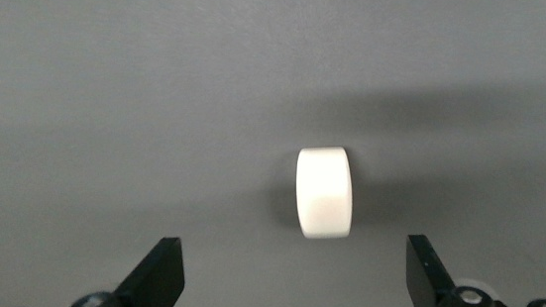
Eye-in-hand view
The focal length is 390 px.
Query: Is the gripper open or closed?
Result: The gripper is open.
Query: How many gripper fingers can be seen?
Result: Two gripper fingers can be seen.
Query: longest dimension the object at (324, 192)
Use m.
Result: 0.062 m.
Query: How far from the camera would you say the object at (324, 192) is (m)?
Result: 0.253 m.
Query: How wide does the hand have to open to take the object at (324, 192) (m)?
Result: 0.037 m.
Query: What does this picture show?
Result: A pale, cream-coloured object with rounded sides and flat ends sits on a plain grey surface, with two black gripper fingers reaching in from the bottom edge.
